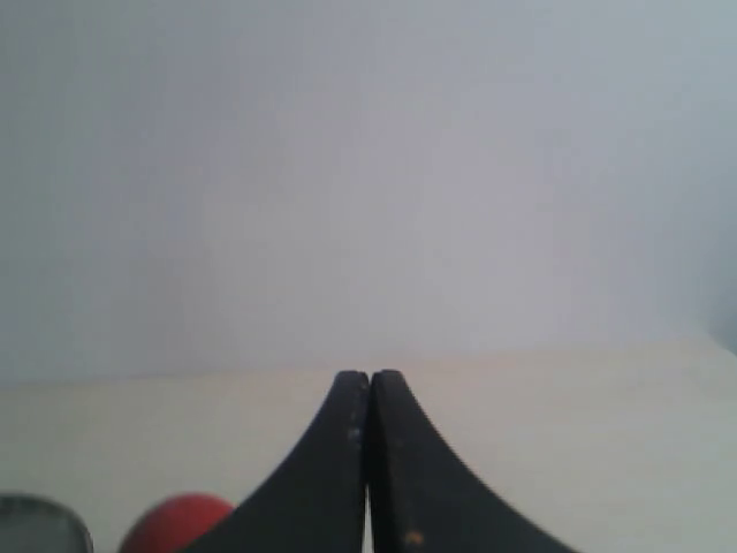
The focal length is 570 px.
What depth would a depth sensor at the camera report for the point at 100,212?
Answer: 689 millimetres
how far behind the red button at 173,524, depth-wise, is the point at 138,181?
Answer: 318 millimetres
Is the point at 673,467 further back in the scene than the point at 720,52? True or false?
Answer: False
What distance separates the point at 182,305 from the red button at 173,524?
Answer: 400 millimetres
